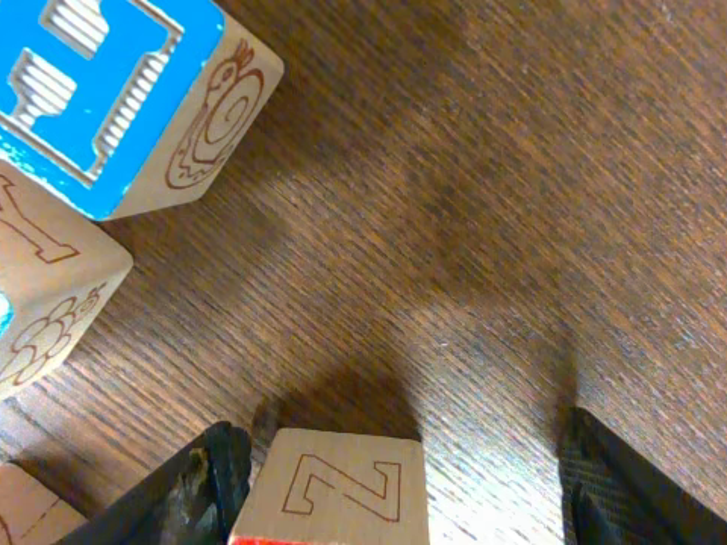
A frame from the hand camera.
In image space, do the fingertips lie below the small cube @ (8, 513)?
No.
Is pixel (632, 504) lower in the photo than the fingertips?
Yes.
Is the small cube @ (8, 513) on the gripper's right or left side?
Left.
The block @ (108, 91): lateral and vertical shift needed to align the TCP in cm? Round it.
Left: 3cm and up: 7cm.
